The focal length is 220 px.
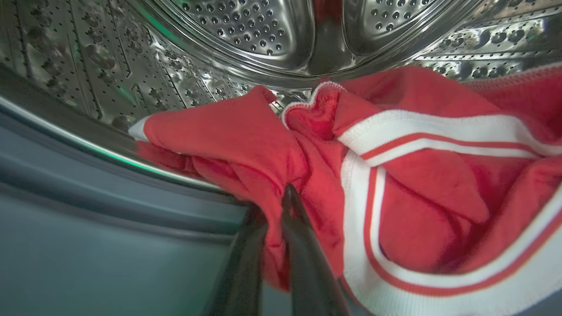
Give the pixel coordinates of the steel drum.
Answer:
[247, 28]

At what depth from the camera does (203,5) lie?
1.024 ft

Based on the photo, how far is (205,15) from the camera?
0.312 metres

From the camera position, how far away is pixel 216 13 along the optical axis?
311 millimetres

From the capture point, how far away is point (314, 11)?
31.1cm

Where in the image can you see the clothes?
(415, 183)
